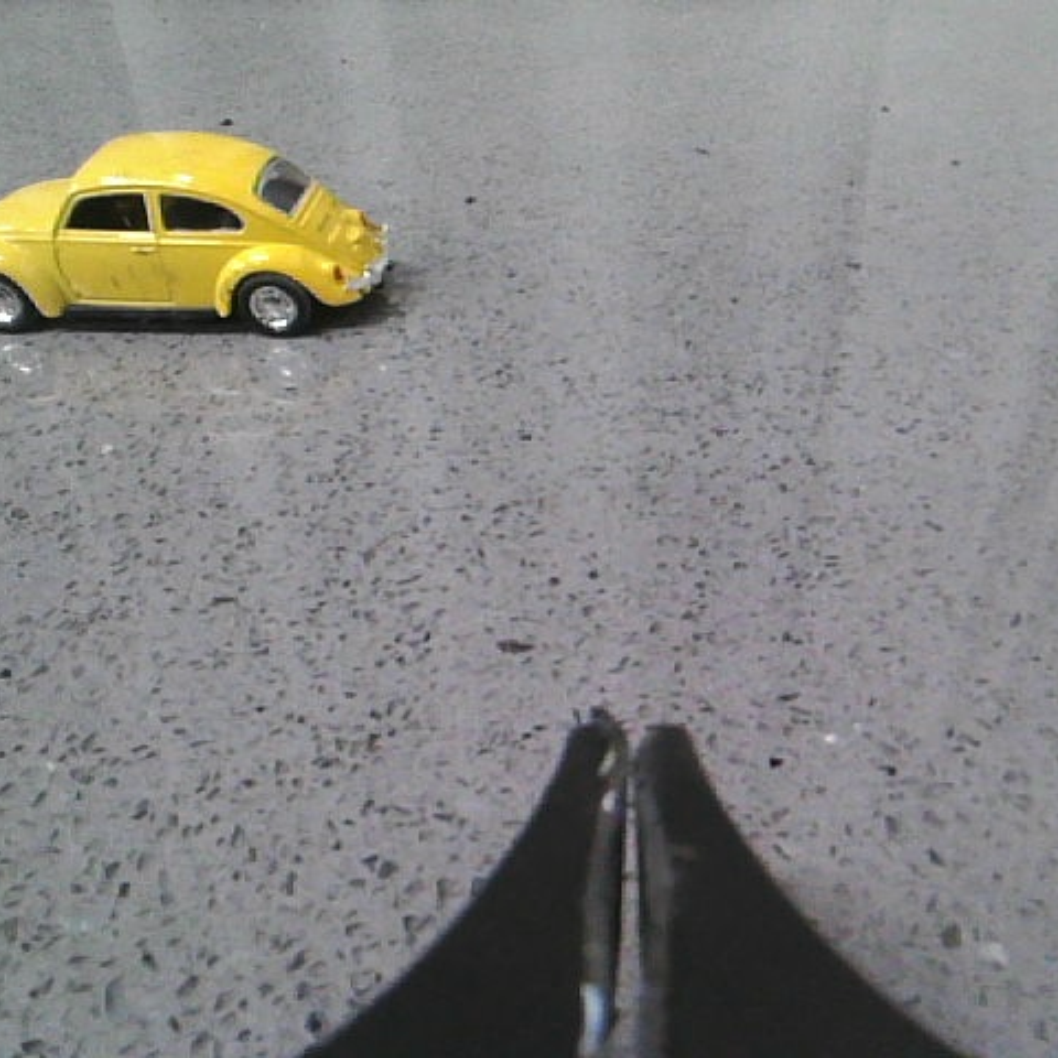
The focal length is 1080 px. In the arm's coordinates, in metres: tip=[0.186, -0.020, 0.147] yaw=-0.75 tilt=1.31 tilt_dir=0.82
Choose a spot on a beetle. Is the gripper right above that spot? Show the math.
Beetle: pixel (166, 232)
Going straight down, the gripper lands at: (644, 1003)
Gap right in the picture ≈ -0.112 m
Gap up in the picture ≈ 0.185 m
Picture right, in the arm's axes = (cos(yaw), sin(yaw)) = (cos(-0.75), sin(-0.75)) = (0.732, -0.682)
Picture up, in the arm's axes = (-sin(yaw), cos(yaw)) = (0.682, 0.732)
Move = gap right · picture right + gap up · picture up = -0.112 · (0.732, -0.682) + 0.185 · (0.682, 0.732) = (0.044, 0.212) m
New position = tip + move = (0.186, -0.020) + (0.044, 0.212) = (0.230, 0.192) m
Distance to move = √(0.044² + 0.212²) = 0.217 m
Lined up (within 0.02 m)? 0.217 ≥ 0.02, so no
